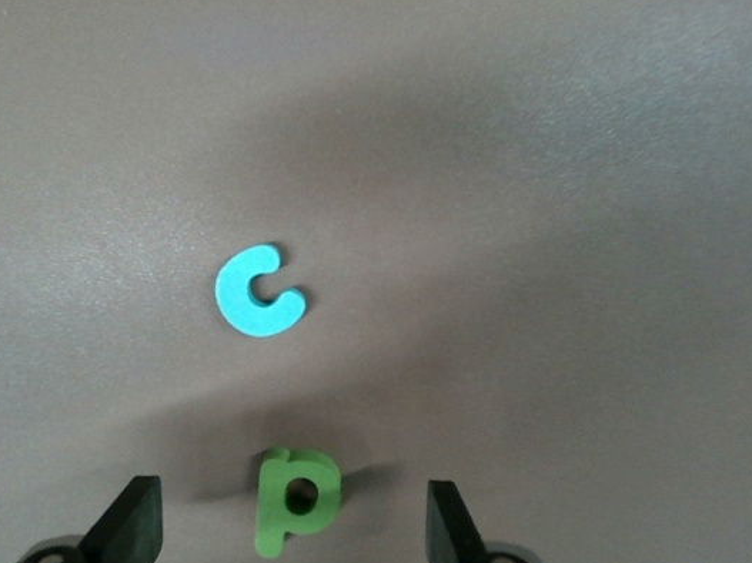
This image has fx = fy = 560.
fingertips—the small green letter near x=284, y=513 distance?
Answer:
0.004 meters
